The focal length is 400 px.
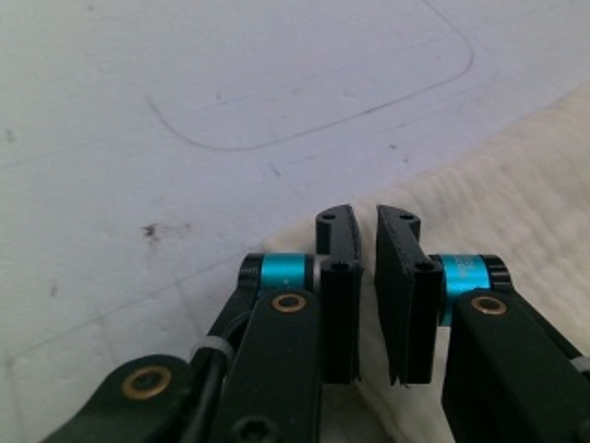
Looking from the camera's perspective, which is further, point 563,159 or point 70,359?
point 563,159

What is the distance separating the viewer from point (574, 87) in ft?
0.571

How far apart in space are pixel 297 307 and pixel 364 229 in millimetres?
46

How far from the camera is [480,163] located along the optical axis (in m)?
0.143

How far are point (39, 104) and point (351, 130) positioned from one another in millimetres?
107

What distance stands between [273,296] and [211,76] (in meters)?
0.113

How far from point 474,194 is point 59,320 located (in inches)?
5.10

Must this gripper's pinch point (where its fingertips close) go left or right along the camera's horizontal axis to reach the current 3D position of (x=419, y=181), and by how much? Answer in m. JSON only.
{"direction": "right", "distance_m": 0.025}

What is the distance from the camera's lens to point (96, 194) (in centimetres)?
12.4

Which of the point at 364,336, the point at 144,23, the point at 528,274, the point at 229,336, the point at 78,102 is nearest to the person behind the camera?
the point at 229,336

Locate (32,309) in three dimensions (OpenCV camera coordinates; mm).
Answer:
(-65, 22, 104)

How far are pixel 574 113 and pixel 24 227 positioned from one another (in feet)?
0.680

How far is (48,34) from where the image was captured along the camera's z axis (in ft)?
0.527

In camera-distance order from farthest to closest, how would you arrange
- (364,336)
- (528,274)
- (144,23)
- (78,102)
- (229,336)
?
(144,23), (78,102), (528,274), (364,336), (229,336)

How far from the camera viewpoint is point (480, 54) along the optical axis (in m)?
0.180

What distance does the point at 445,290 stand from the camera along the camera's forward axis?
7.5cm

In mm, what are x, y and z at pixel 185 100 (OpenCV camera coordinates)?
(-39, -44, 148)

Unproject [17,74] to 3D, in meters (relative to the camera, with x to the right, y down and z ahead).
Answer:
(-0.097, -0.052, 0.147)

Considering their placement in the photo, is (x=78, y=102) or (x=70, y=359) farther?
(x=78, y=102)

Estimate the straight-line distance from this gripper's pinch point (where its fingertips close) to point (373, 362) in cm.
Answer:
3.4

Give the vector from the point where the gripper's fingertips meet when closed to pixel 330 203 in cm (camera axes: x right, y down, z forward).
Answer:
(-0.6, -1.3, 1.6)

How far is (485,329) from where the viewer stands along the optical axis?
6.1cm

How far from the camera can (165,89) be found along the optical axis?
15.0 centimetres

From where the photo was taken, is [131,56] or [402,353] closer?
[402,353]

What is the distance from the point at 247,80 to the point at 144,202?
0.212ft

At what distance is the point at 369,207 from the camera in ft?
0.388

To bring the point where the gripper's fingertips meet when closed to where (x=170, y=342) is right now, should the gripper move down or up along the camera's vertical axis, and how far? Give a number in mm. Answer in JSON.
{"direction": "down", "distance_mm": 23}
